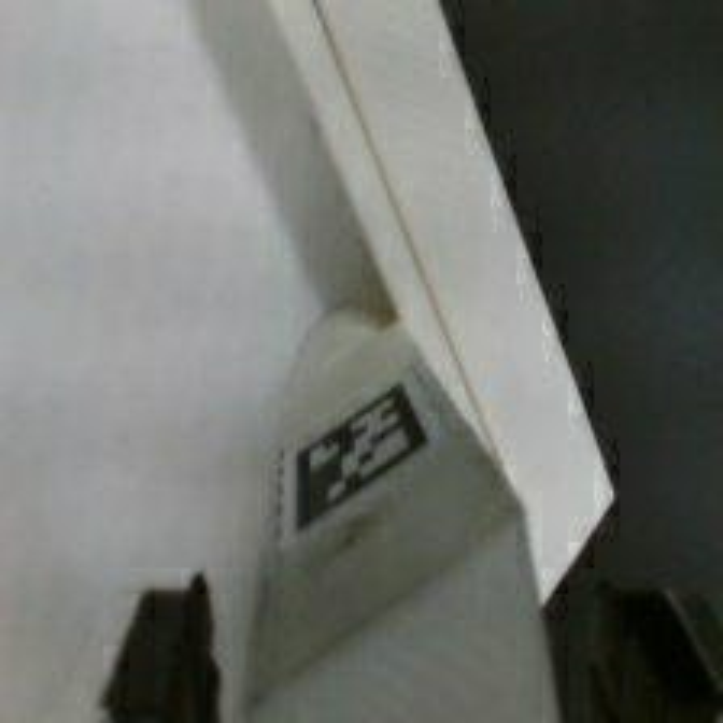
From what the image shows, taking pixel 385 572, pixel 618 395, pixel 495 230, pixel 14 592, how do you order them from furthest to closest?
pixel 618 395 > pixel 14 592 > pixel 495 230 > pixel 385 572

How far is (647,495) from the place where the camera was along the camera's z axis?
0.163m

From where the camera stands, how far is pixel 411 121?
0.364 ft

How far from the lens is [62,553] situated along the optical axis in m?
0.137

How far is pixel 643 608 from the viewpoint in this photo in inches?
3.07

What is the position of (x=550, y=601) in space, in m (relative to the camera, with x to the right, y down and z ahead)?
(0.058, 0.044, 0.163)

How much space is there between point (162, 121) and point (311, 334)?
4.8 cm

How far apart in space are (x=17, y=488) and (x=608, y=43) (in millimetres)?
174

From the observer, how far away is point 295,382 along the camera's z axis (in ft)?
0.433

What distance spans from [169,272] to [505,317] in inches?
3.37

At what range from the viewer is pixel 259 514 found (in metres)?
0.144

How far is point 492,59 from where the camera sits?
0.140m

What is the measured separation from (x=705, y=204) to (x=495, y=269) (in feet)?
0.270

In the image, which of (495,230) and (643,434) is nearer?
(495,230)

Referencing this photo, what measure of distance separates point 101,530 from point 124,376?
25mm

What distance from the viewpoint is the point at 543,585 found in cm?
12.9

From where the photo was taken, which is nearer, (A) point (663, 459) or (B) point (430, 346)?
(B) point (430, 346)

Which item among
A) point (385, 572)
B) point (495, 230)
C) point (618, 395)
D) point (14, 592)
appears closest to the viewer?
point (385, 572)

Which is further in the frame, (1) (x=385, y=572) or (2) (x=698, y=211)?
(2) (x=698, y=211)

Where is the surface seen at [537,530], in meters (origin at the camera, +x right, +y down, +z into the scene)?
(0.043, 0.025, 0.127)

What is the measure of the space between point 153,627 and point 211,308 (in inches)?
2.74

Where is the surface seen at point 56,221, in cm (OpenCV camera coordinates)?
(-7.8, -1.9, 12.8)

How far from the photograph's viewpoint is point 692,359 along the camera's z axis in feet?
0.523
